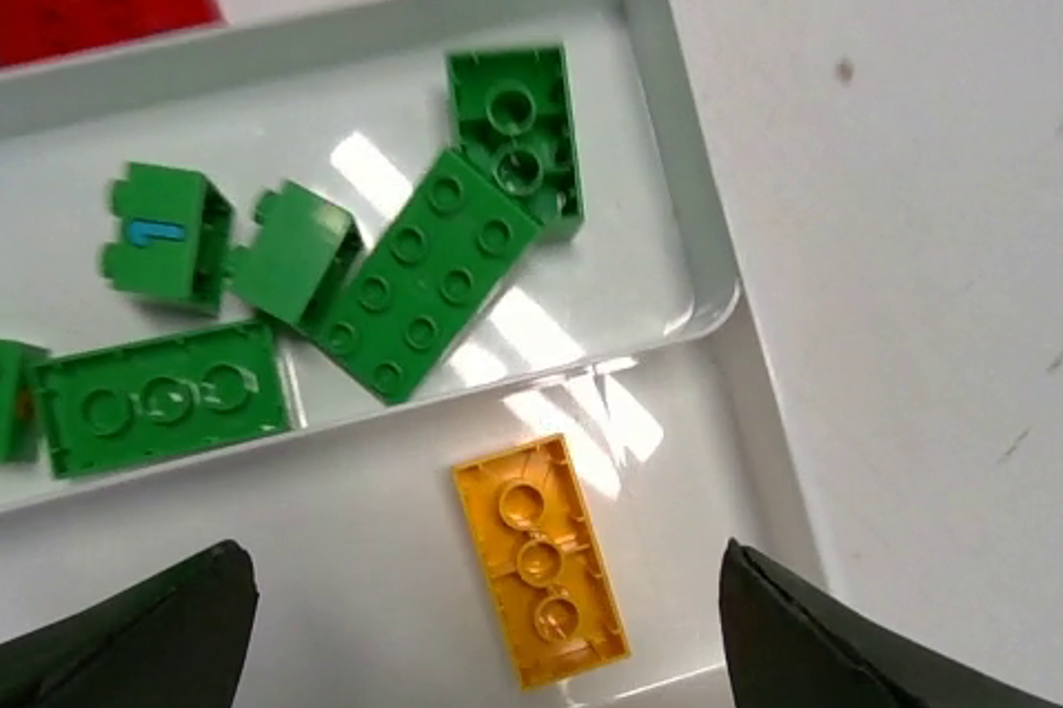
> Is the width of the green brick @ x=129, y=405 larger than 20 mm? (yes/no)
Yes
> Horizontally in the photo, is the path from the green brick @ x=129, y=405 to the yellow lego @ x=524, y=504 to the right or to the left?
Right
> Does the yellow lego @ x=524, y=504 span more than 46 mm in width? (yes/no)
No
